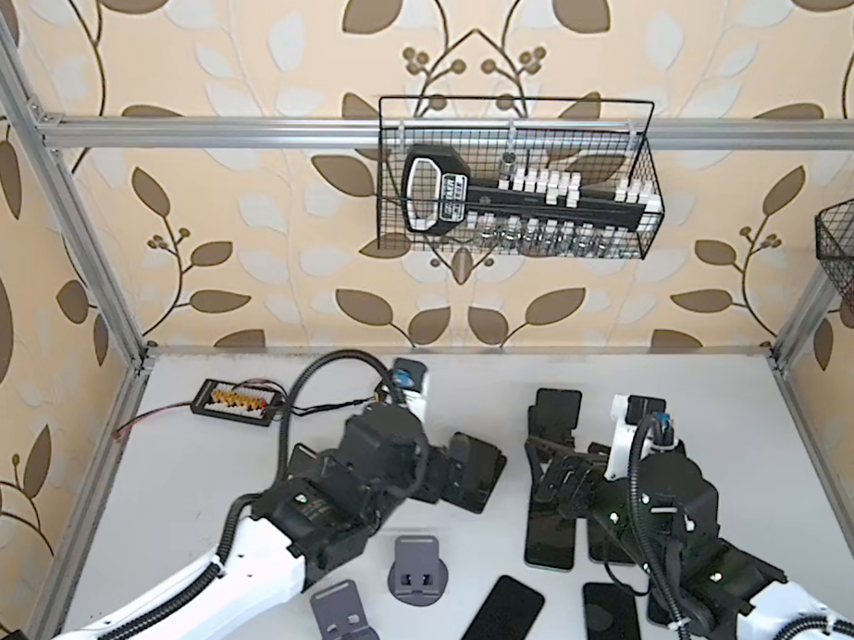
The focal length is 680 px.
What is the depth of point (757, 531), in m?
0.995
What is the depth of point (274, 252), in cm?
110.5
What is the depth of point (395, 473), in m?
0.596
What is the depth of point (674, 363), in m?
1.221
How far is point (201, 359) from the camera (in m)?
1.231
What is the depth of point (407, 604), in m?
0.925
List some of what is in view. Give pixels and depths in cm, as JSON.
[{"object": "grey round stand", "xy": [417, 576], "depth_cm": 90.0}, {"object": "black red cable", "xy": [180, 404], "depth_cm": 114.4}, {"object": "black rear phone stand", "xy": [552, 418], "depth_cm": 104.3}]
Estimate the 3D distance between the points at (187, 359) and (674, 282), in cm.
86.4
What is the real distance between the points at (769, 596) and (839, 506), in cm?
63.0
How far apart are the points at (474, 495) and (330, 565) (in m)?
0.486
